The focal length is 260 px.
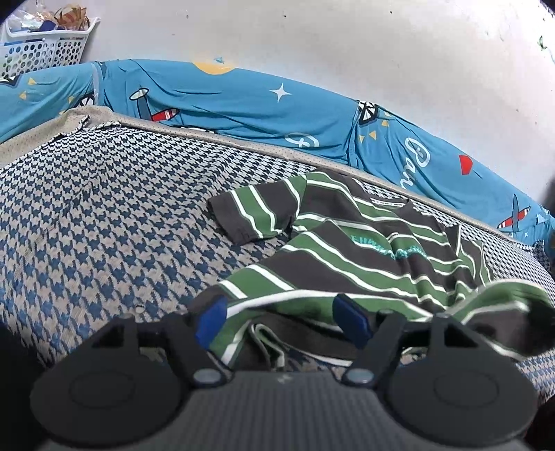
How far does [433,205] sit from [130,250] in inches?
25.24

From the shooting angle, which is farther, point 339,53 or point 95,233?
point 339,53

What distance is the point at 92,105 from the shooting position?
447 mm

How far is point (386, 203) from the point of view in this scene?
47.6 cm

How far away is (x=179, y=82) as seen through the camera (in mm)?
500

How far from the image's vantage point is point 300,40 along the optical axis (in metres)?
0.507

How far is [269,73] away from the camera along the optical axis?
555mm

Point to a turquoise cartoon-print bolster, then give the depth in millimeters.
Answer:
(242, 103), 524 millimeters

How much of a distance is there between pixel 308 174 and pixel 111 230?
27.4cm

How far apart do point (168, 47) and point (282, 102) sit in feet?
1.231

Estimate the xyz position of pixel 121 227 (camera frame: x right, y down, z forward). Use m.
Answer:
(-0.181, -0.014, 0.250)

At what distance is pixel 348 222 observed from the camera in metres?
0.360

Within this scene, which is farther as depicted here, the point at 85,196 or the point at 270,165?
the point at 270,165

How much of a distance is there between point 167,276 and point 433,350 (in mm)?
216

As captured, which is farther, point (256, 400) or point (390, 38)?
point (390, 38)

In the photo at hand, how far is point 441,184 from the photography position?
23.11 inches

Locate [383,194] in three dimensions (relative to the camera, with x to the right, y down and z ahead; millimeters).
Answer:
(210, -95, 518)

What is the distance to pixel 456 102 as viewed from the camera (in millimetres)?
547
